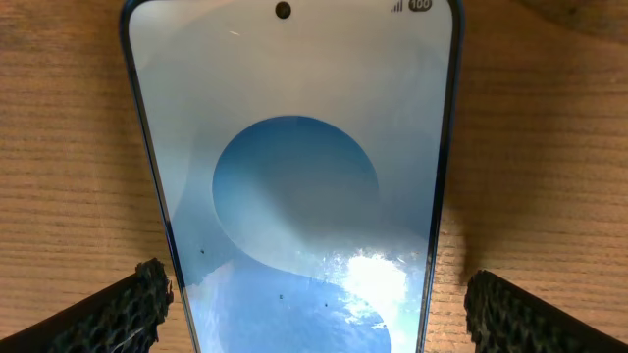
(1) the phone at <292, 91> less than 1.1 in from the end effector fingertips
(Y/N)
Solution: N
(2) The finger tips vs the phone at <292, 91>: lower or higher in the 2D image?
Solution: lower
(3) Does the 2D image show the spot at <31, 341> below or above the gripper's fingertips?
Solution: below
